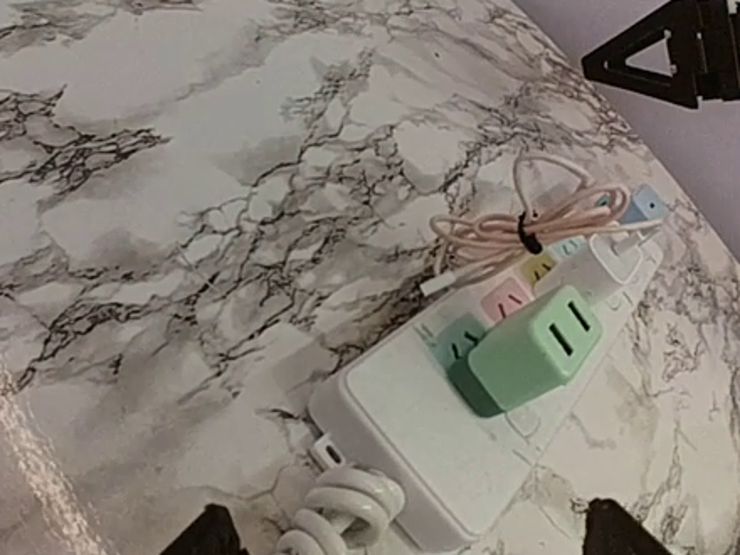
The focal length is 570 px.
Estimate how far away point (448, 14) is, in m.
0.53
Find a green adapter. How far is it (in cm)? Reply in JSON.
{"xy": [537, 350], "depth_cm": 18.2}
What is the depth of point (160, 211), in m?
0.22
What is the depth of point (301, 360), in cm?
21.9
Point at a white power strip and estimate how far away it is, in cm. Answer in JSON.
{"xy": [391, 412], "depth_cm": 18.9}
